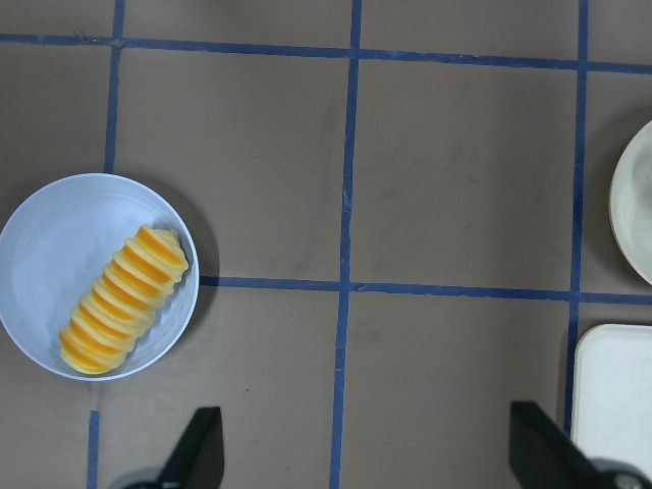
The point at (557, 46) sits 49.1 cm from the camera.
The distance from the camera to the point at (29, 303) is 47.4 cm.
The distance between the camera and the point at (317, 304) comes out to 48.5 cm.
